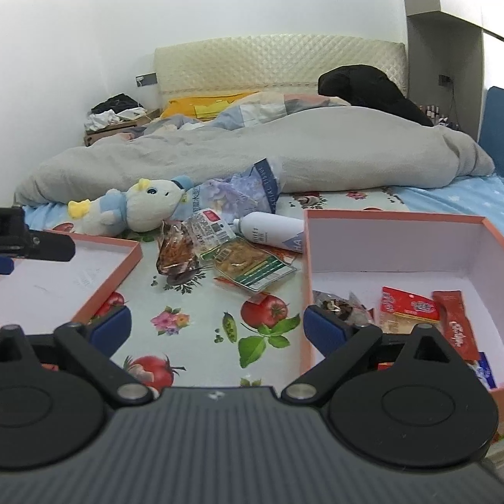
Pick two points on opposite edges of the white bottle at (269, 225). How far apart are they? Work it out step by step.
Physical span ≈ 5.7 cm
Edges: (266, 244), (272, 214)
Span in pixels = √((272 − 266)² + (244 − 214)²) = 31 px
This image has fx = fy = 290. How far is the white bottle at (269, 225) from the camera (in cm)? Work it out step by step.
Distance from the camera = focal length × physical span ÷ span in pixels = 290 × 5.7 ÷ 31 = 53.3 cm
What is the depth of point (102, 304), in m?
0.449
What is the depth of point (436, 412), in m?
0.039
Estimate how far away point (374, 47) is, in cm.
143.5
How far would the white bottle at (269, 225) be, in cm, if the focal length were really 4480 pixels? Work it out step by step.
Distance from the camera = focal length × physical span ÷ span in pixels = 4480 × 5.7 ÷ 31 = 823.7 cm
